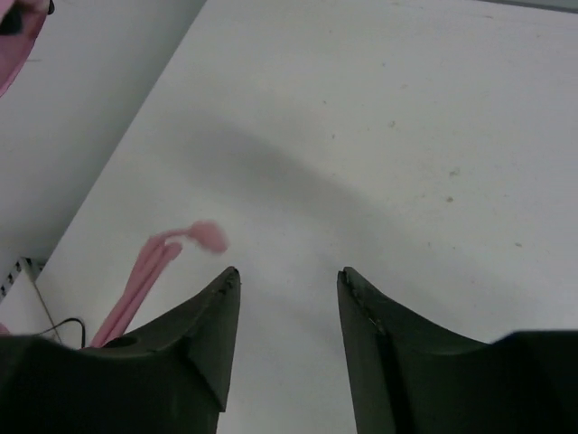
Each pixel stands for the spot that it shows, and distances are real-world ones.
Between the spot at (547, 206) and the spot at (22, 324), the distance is 32.2 inches.
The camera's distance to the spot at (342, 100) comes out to 16.8 inches.
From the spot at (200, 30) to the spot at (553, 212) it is 23.8 inches.
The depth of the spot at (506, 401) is 1.5 inches.
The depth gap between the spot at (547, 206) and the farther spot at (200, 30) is 13.1 inches.
